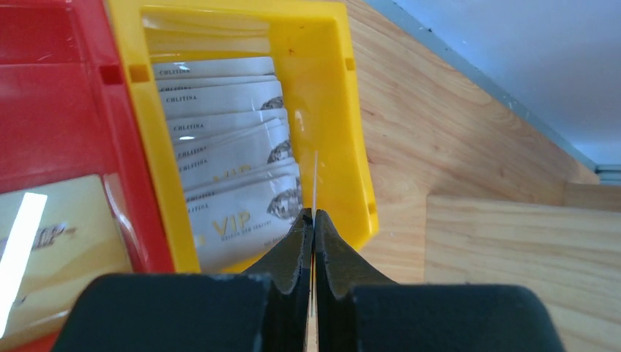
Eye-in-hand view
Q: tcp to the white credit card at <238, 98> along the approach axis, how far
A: Still 3.9 in.
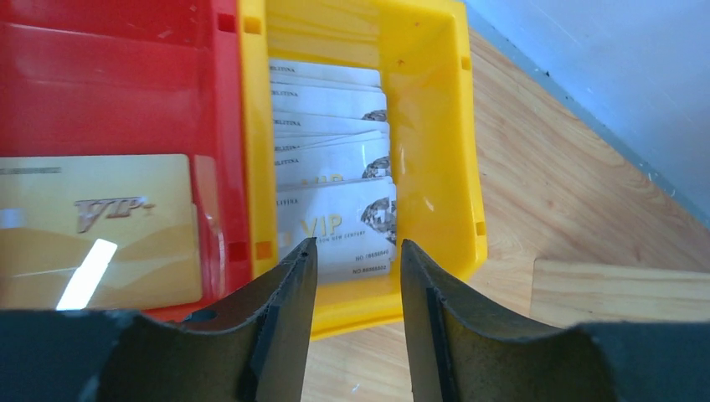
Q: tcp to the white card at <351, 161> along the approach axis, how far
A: Still 3.5 in.
